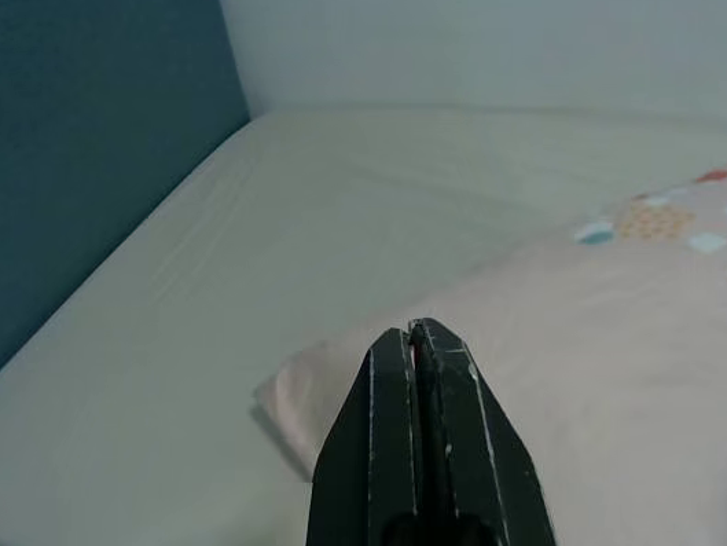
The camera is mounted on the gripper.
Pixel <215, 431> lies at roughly 53.0 cm from the camera.
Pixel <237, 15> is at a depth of 94.1 cm.
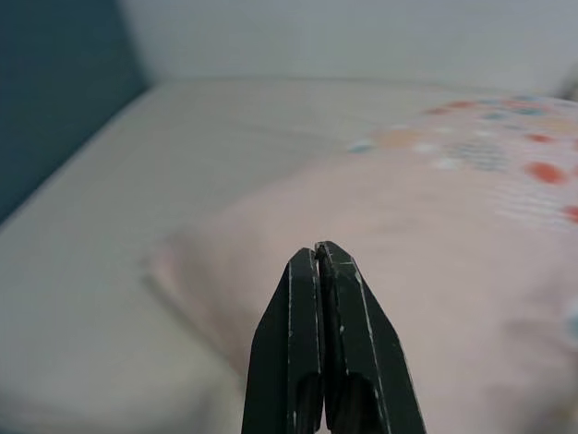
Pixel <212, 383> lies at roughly 40.9 cm from the camera.
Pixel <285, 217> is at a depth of 37.8 cm.
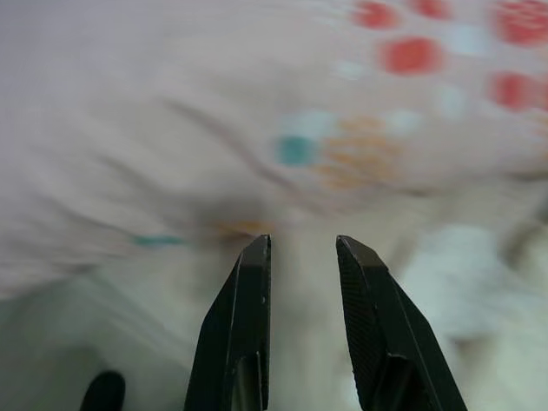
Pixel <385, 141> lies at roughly 21.8 cm from the camera.
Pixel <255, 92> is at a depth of 20.5 cm.
